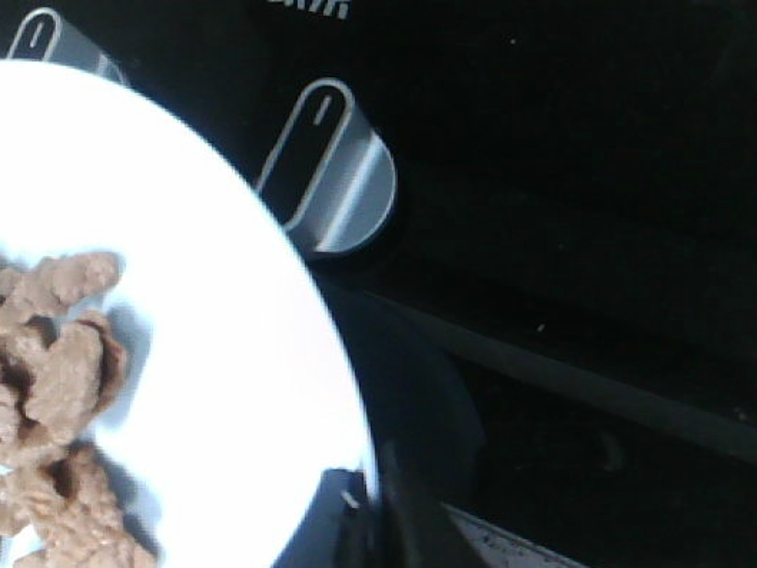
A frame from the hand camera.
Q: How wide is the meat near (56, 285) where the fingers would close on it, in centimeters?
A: 1.2cm
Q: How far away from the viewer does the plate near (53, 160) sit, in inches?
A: 5.6in
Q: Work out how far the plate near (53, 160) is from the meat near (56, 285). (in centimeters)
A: 2.5cm
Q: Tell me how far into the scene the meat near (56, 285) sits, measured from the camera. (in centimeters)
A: 14.8cm
